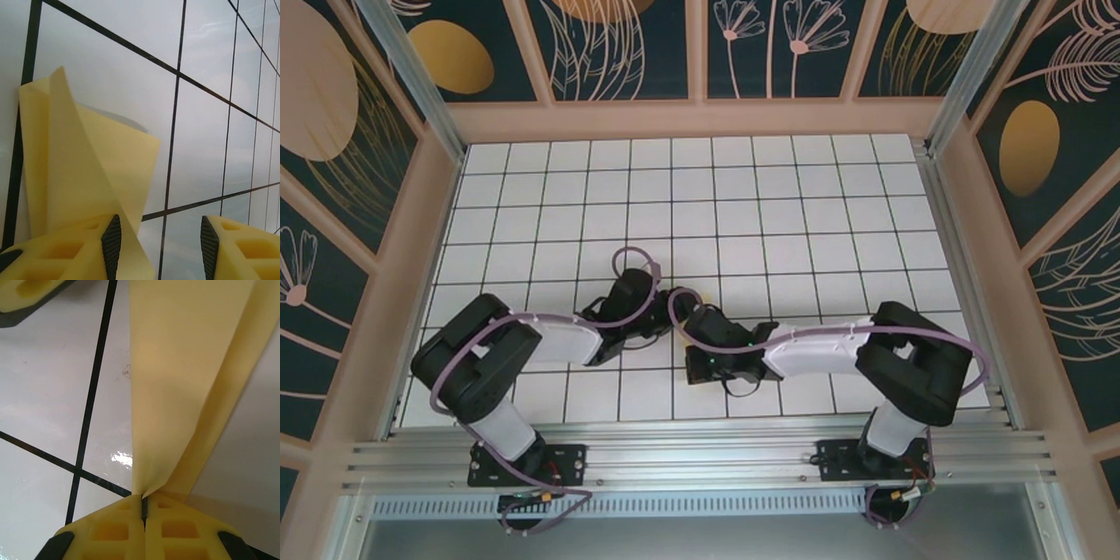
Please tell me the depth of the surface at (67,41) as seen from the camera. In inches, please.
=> 4.0 inches
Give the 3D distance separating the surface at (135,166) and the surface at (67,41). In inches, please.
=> 2.7 inches
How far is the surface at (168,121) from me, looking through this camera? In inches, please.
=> 6.3 inches
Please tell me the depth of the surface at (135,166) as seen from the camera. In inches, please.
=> 5.0 inches
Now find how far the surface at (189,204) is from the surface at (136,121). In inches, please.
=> 3.6 inches
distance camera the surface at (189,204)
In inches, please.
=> 7.3 inches
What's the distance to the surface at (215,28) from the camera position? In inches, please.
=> 8.1 inches
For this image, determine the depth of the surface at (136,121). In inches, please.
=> 5.4 inches
